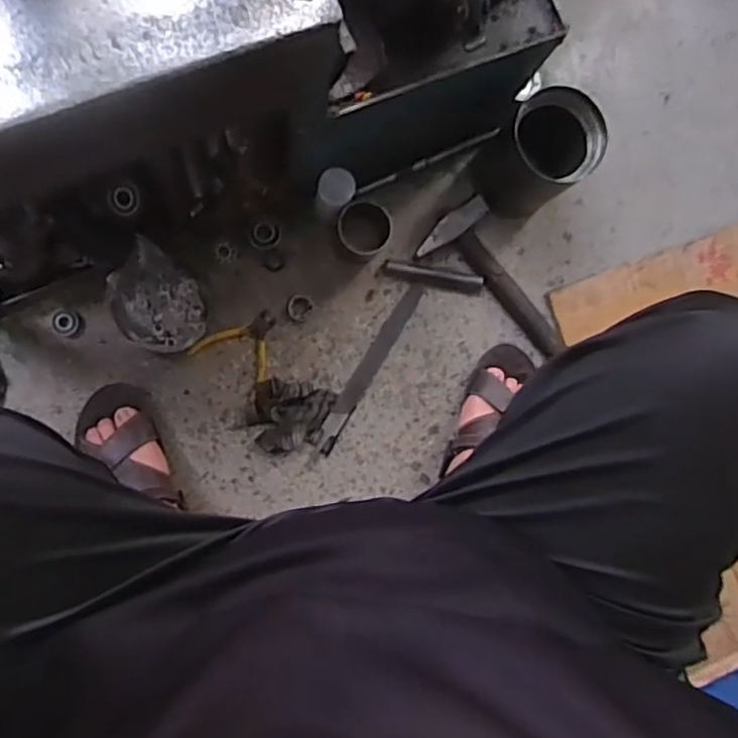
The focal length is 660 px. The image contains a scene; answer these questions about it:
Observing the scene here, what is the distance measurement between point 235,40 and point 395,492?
2.044 feet

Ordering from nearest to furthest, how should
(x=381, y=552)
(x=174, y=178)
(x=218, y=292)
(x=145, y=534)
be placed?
(x=381, y=552), (x=145, y=534), (x=174, y=178), (x=218, y=292)

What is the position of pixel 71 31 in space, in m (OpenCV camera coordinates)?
(-0.206, -0.233, 0.457)

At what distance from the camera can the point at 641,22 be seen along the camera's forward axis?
0.995 meters

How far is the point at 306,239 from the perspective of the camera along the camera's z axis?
0.913 metres

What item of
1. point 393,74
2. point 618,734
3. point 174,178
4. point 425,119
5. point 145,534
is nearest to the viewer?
point 618,734

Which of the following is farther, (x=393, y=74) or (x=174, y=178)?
(x=174, y=178)

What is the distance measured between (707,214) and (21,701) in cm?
104.0

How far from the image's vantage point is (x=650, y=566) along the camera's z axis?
20.03 inches

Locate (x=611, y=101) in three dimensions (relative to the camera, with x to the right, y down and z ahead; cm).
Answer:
(36.5, -40.3, 99.5)

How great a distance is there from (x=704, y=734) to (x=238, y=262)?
75.2 cm

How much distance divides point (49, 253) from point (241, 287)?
23.6 cm

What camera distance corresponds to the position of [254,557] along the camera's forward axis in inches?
17.08

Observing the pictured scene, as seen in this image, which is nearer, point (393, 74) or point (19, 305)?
point (393, 74)

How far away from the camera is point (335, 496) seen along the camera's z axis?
2.997 feet

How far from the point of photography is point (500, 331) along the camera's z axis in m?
0.931

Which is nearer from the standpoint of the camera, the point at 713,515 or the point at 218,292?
the point at 713,515

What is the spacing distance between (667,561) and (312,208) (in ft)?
1.980

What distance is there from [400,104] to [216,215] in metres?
0.352

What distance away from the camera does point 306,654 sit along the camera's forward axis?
325mm

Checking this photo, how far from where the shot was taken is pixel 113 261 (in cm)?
83.7

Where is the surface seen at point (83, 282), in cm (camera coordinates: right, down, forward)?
(-36.7, -11.1, 84.8)

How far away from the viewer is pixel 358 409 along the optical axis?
0.918 m
